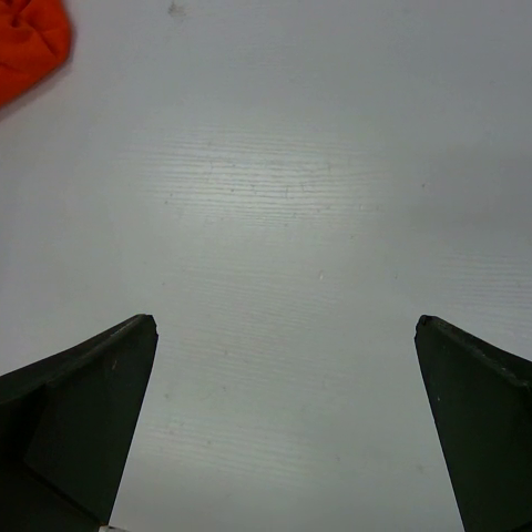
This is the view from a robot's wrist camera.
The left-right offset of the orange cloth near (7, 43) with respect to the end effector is 24.7 cm to the left.
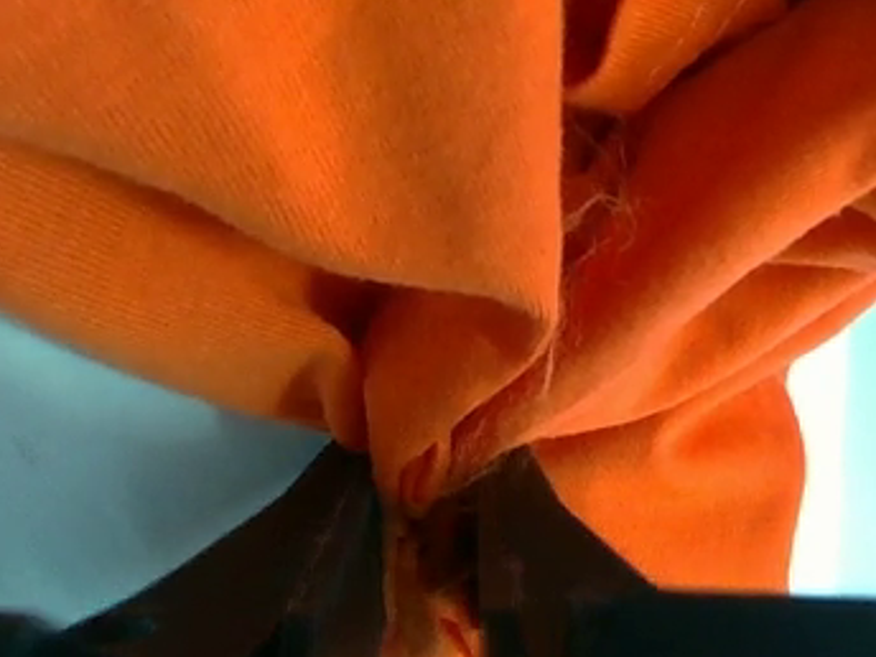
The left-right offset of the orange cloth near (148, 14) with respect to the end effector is 1.9 cm to the left.
